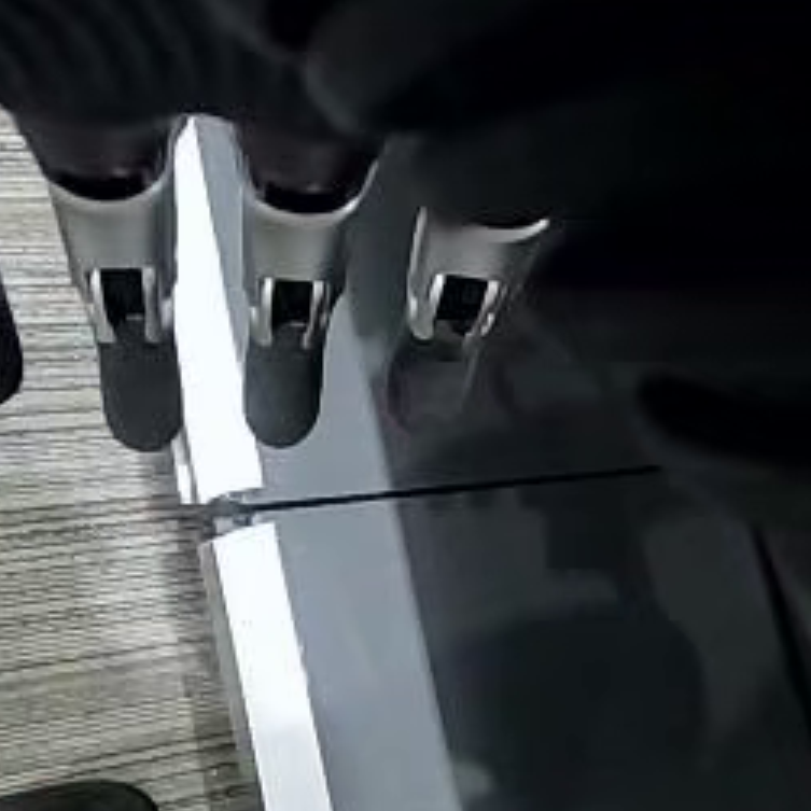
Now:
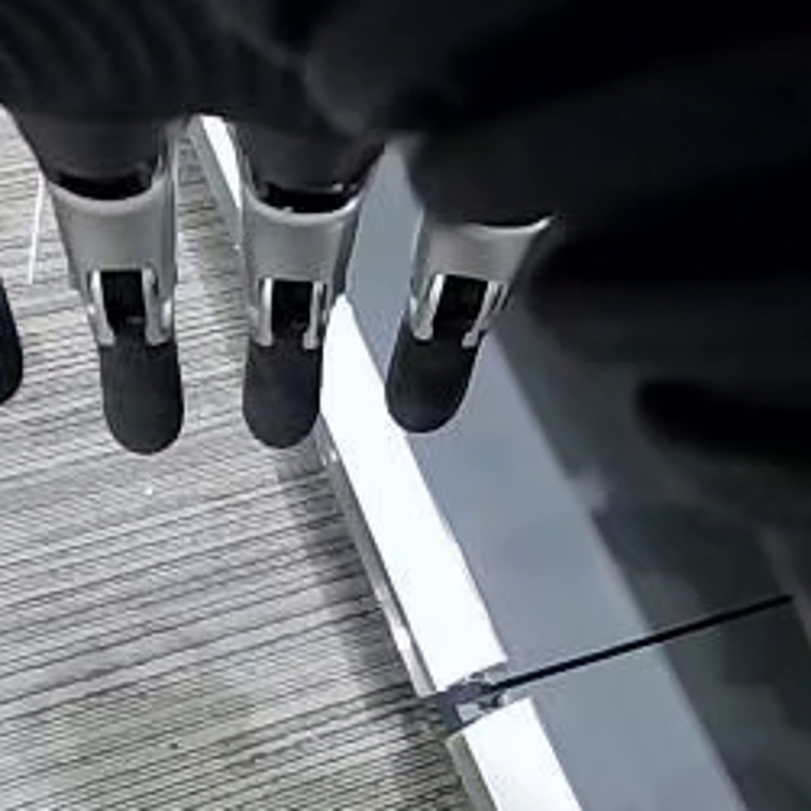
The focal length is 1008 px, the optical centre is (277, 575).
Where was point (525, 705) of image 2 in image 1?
[268, 528]
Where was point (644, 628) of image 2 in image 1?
[387, 482]
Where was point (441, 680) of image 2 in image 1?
[204, 493]
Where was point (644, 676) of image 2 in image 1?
[375, 522]
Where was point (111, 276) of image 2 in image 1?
on the gripper
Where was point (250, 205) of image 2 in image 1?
on the gripper
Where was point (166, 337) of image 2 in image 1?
on the gripper
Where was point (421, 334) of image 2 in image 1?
on the gripper
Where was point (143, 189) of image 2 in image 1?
on the gripper
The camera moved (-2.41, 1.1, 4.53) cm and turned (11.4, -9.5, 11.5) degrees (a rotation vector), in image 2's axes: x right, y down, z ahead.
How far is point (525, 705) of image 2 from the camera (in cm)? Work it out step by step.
Same point in image 1: (268, 528)
Lens distortion: small
With the camera's turn undone = (268, 528) rotated by (-11.4, 9.5, -11.5) degrees = (448, 715)
Parallax in x = 448 − 525 = -77 px
Pixels from centre = 448 − 277 = 171 px
Depth = (focal length × move right − pixels from centre × move ahead) ÷ parallax = (1008 × (-2.41) − 171 × 4.53) ÷ (-77) = (-2429.28 − 774.63) ÷ (-77) = -3203.91 ÷ (-77) = 41.6 cm
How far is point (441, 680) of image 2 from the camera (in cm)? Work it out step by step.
Same point in image 1: (204, 493)
Lens distortion: small
With the camera's turn undone = (204, 493) rotated by (-11.4, 9.5, -11.5) degrees = (376, 693)
Parallax in x = 376 − 441 = -65 px
Pixels from centre = 376 − 277 = 99 px
Depth = (focal length × move right − pixels from centre × move ahead) ÷ parallax = (1008 × (-2.41) − 99 × 4.53) ÷ (-65) = (-2429.28 − 448.47) ÷ (-65) = -2877.75 ÷ (-65) = 44.3 cm
